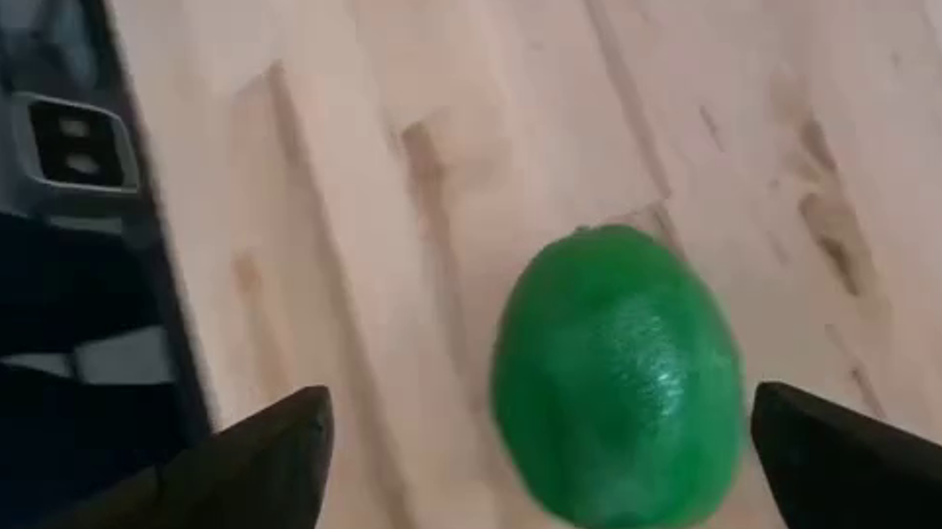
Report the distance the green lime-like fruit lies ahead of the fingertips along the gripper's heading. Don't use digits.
three centimetres
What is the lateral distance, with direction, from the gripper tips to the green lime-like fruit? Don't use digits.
right two centimetres
